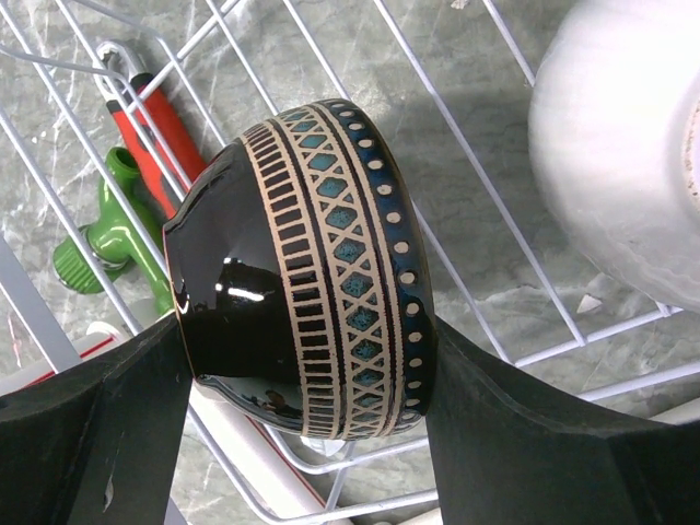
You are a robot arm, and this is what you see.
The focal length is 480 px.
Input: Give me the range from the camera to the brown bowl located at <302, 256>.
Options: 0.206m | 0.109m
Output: 0.109m
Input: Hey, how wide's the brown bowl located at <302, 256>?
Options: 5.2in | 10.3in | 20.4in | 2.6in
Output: 2.6in
